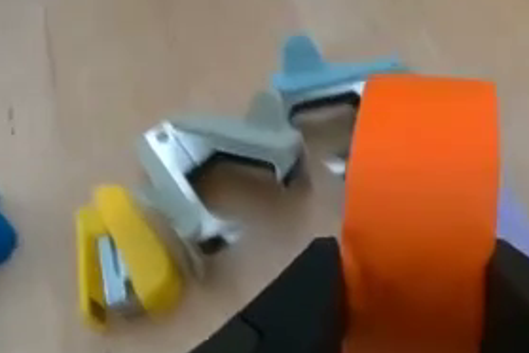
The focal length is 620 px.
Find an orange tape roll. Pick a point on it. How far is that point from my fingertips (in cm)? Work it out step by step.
Where the fingertips would meet: pixel (418, 269), depth ≈ 10.9 cm
Orange tape roll: pixel (421, 186), depth ≈ 10.0 cm
Ahead = object depth − fingertip depth = 10.0 − 10.9 = -0.9 cm
Right of the fingertips ≈ 0.0 cm
Down from the fingertips ≈ -1.5 cm
Total distance = √(ahead² + right² + down²) = √((-0.9)² + 0.0² + (-1.5)²) = 1.7 cm
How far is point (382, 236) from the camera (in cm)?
9.8
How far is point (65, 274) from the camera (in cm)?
18.3
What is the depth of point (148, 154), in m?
0.192
